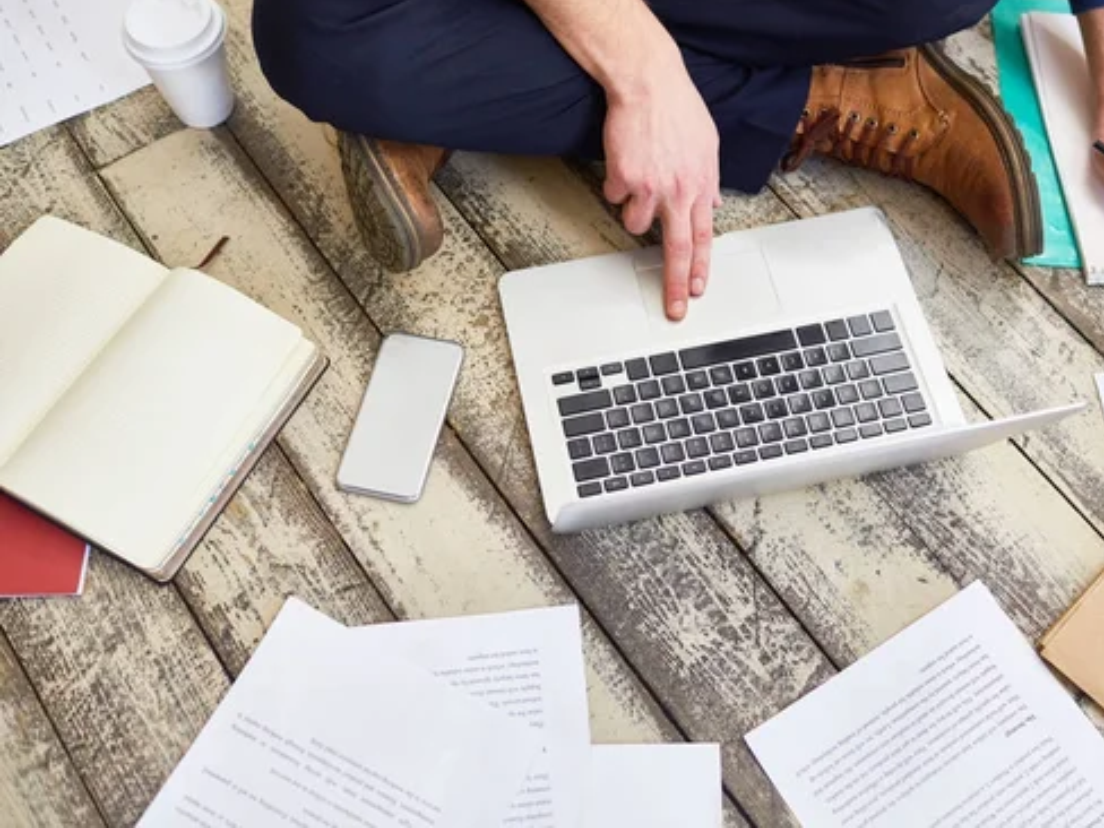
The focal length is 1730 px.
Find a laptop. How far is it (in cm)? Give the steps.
Position in the image: (731, 372)
Opposite edges: (523, 390), (1080, 408)
Size in pixels = √((1080 − 523)² + (408 − 390)²) = 557 px
Real size ≈ 43.2 cm
Distance from the camera = focal length × real size / size in pixels = 1730 × 43.2 / 557 = 134.2 cm
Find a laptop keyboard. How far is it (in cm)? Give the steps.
Position in the image: (738, 401)
Opposite edges: (566, 437), (910, 369)
Size in pixels = √((910 − 566)² + (437 − 369)²) = 351 px
Real size ≈ 26.9 cm
Distance from the camera = focal length × real size / size in pixels = 1730 × 26.9 / 351 = 132.6 cm
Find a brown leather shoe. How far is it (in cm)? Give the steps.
Position in the image: (928, 139)
Opposite edges: (815, 71), (1039, 207)
Size in pixels = √((1039 − 815)² + (207 − 71)²) = 262 px
Real size ≈ 21.5 cm
Distance from the camera = focal length × real size / size in pixels = 1730 × 21.5 / 262 = 142.0 cm
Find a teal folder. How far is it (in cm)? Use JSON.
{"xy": [1032, 118], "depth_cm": 148.7}
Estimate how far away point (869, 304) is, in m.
1.380
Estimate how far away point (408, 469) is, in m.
1.323
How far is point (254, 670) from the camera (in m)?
1.255
